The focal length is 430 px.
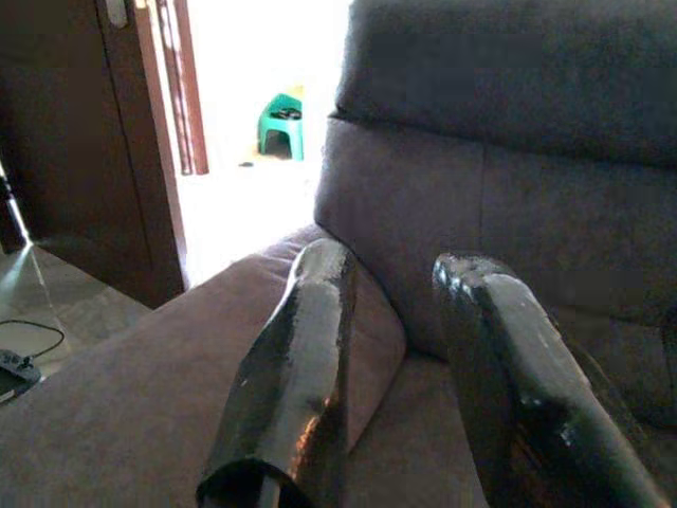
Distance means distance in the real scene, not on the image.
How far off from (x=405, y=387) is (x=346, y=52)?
472 mm

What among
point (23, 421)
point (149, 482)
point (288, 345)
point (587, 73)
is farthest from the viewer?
point (587, 73)

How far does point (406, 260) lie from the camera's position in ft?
1.918

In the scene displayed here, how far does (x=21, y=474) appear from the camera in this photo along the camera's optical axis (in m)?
0.317

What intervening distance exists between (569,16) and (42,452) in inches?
26.07

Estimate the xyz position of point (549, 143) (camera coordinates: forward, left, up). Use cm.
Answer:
(52.3, -26.0, 12.9)

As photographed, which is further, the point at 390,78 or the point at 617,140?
the point at 390,78

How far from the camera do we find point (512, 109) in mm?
522

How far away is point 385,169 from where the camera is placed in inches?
23.27

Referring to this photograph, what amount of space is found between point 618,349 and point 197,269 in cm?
100.0

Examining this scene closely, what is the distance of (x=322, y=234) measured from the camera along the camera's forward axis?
25.89 inches

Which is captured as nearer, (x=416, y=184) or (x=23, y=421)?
(x=23, y=421)

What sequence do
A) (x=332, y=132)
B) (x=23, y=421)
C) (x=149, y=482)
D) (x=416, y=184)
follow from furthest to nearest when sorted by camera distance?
1. (x=332, y=132)
2. (x=416, y=184)
3. (x=23, y=421)
4. (x=149, y=482)

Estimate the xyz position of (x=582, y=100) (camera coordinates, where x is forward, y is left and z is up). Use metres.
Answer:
(0.487, -0.280, 0.170)

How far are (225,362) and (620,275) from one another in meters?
0.460

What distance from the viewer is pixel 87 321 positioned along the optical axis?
1228mm

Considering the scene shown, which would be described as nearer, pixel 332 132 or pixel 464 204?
pixel 464 204

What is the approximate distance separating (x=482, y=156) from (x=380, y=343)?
27.9 cm

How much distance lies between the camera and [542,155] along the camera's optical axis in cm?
53.0

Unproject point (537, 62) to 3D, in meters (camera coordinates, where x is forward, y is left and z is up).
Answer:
(0.494, -0.232, 0.216)

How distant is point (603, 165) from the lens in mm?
507

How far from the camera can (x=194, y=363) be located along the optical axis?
0.413 metres

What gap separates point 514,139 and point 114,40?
86.1cm
